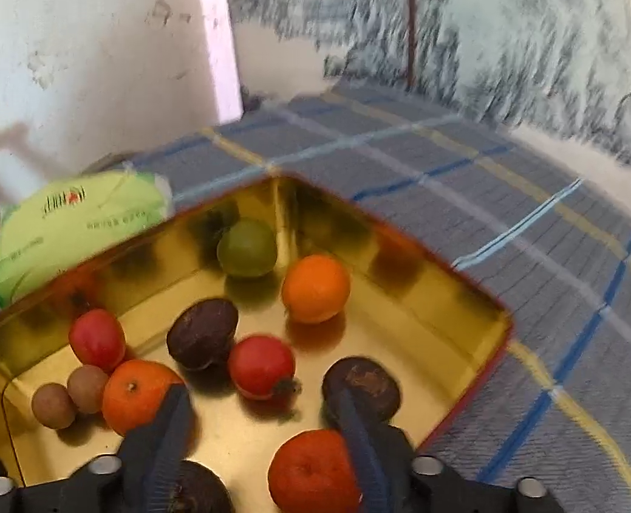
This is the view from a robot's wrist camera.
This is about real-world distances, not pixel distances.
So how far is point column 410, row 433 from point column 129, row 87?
95.6 centimetres
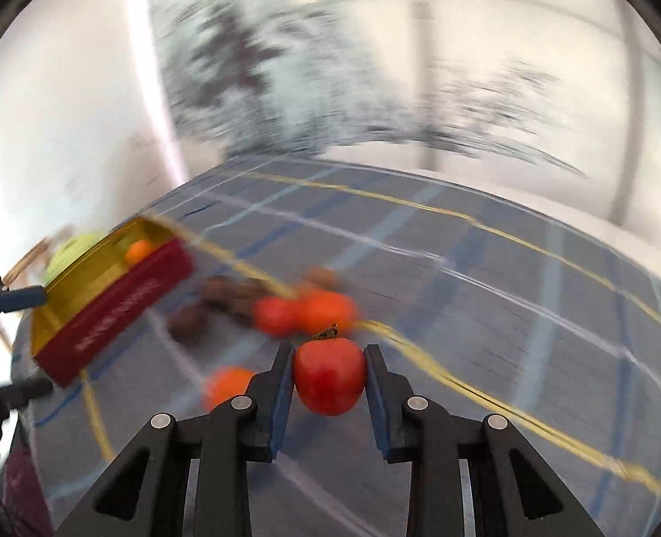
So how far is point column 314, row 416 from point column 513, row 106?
63.0 centimetres
